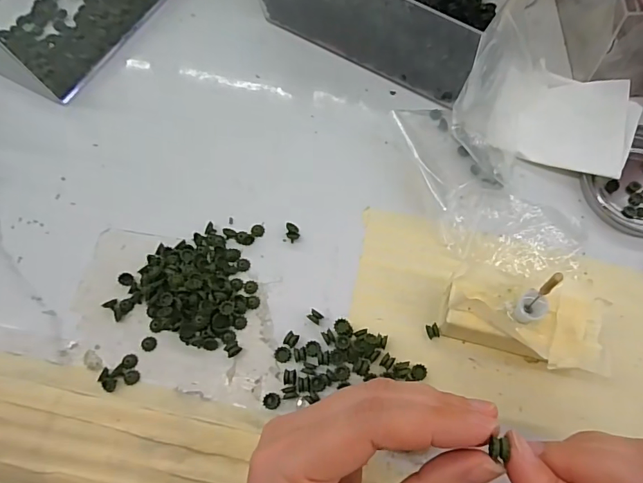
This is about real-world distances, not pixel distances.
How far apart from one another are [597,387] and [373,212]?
0.168 m

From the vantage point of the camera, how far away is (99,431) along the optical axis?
0.249 m

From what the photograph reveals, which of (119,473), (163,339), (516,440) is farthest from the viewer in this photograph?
(163,339)

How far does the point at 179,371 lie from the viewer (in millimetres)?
264

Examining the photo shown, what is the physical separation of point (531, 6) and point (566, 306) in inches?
9.97

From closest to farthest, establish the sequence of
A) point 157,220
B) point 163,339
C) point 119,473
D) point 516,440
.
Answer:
point 516,440 < point 119,473 < point 163,339 < point 157,220

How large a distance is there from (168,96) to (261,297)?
6.42 inches

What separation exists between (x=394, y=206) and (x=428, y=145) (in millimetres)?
49

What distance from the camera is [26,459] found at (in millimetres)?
248

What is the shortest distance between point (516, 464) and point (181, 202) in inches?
9.62

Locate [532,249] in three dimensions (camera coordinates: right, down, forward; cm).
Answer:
(12.9, 0.5, 25.4)

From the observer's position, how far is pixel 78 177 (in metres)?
0.324

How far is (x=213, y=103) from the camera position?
330 mm

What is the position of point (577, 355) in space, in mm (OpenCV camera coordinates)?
(128, 57, 202)

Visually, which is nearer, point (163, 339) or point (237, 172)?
point (163, 339)

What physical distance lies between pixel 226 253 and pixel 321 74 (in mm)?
152

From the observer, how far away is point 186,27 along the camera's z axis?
36.2 cm

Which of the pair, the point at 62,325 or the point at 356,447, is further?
the point at 62,325

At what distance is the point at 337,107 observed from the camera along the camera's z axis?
0.322 meters

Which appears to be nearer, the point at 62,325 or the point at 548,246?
the point at 548,246

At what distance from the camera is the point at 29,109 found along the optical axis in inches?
13.70

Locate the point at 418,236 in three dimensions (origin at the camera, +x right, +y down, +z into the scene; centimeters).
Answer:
(6.2, -0.3, 27.4)

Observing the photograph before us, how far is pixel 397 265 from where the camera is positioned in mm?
270
